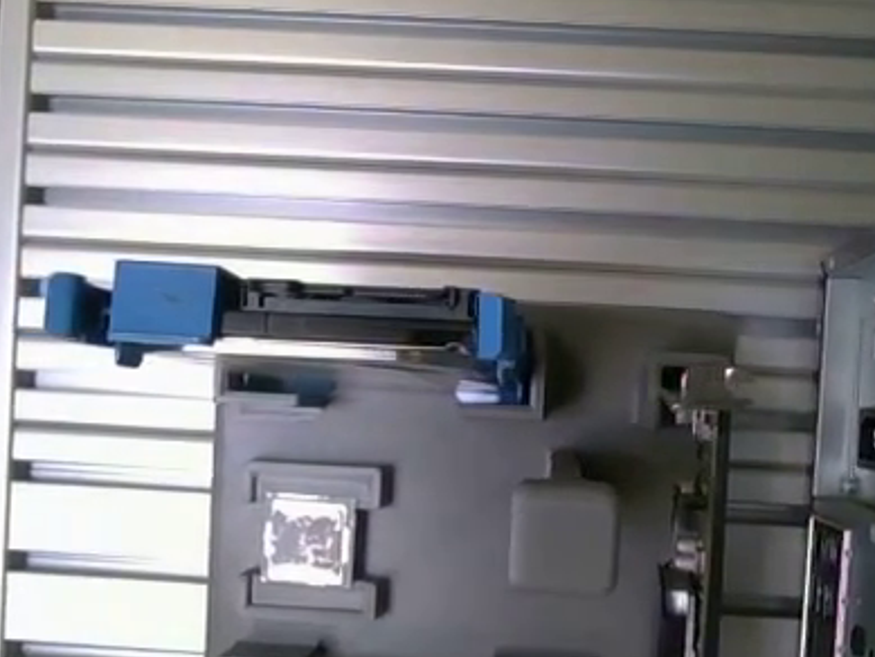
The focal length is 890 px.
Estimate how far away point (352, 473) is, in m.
0.363
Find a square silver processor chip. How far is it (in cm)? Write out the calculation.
Pixel: (307, 538)
Endpoints: (264, 537), (351, 543)
Apparent size = √((351 − 264)² + (543 − 537)²) = 87 px
True size ≈ 3.6 cm
Distance = focal length × true size ÷ apparent size = 890 × 3.6 ÷ 87 = 36.8 cm
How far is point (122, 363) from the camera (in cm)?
24.8
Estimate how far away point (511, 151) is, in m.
0.376
